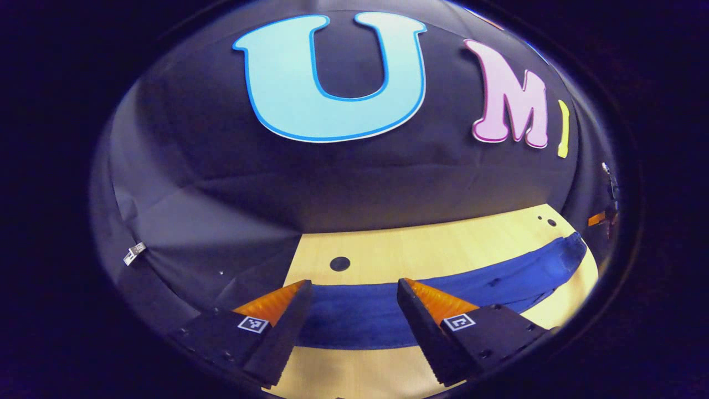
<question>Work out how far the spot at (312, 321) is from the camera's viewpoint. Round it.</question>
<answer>The spot at (312, 321) lies at roughly 11 inches from the camera.</answer>
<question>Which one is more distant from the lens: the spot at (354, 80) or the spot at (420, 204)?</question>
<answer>Between the spot at (354, 80) and the spot at (420, 204), the object deeper in the scene is the spot at (420, 204).</answer>
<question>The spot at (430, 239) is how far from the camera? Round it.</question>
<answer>From the lens, the spot at (430, 239) is about 19 inches away.</answer>
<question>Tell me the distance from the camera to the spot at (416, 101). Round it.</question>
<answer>From the lens, the spot at (416, 101) is about 9 inches away.</answer>
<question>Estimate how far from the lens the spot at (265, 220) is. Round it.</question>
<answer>The camera's distance to the spot at (265, 220) comes out to 18 inches.</answer>
